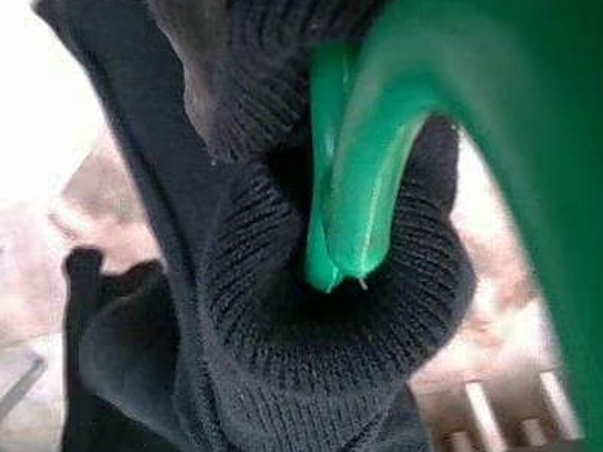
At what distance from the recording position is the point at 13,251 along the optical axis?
1070 millimetres

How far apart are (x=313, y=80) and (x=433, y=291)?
36 mm

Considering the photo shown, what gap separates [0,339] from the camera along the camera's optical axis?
1.224 meters

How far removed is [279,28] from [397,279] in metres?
0.040

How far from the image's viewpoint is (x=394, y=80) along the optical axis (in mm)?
61

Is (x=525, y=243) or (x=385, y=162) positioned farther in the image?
(x=385, y=162)

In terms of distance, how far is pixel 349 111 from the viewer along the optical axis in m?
0.069

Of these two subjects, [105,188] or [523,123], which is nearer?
[523,123]

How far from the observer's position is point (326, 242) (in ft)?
0.263

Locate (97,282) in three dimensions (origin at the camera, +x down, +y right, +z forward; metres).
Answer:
(0.079, -0.289, 0.872)

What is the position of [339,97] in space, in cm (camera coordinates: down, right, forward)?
(-1.5, 0.4, 7.2)

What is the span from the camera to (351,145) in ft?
0.230

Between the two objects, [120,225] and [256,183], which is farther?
[120,225]

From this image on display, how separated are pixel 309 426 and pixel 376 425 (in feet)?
0.046

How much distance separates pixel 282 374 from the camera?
86mm

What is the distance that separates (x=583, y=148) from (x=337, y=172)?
3.5 centimetres

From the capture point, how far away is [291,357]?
0.283 ft
